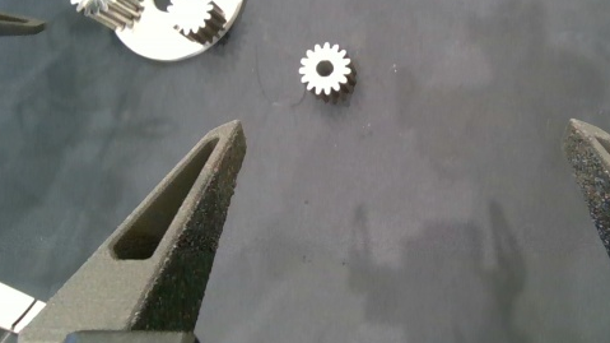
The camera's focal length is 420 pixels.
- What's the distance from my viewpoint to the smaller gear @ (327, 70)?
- 33 centimetres
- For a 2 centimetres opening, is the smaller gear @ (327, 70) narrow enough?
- no
